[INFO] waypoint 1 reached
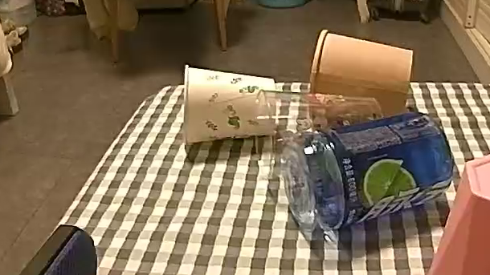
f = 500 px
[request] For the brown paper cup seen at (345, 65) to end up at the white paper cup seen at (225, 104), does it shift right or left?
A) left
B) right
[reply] A
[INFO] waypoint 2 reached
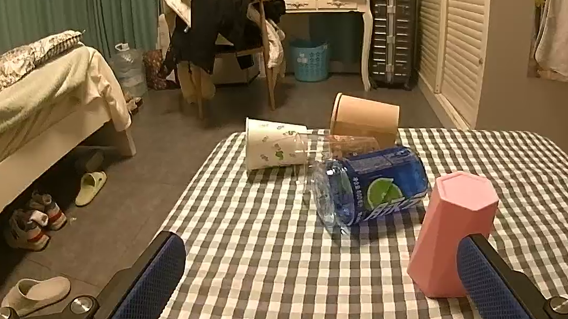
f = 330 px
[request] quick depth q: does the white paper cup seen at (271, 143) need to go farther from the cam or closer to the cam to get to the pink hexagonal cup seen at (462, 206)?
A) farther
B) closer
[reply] B
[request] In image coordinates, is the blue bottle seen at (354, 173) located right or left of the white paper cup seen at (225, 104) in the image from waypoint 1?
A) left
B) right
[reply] B
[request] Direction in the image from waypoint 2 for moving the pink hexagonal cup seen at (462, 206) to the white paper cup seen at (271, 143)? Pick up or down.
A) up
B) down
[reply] A
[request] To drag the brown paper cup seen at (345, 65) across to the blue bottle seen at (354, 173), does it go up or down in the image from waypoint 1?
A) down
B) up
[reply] A
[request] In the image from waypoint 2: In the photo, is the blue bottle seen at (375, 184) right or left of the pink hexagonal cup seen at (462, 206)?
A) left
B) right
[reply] A
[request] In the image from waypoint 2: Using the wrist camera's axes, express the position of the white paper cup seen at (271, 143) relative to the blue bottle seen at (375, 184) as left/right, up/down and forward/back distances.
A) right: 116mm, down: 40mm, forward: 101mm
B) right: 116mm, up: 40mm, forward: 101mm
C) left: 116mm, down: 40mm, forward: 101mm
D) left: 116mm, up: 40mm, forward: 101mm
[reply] D
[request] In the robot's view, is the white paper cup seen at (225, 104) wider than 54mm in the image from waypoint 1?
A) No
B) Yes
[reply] B
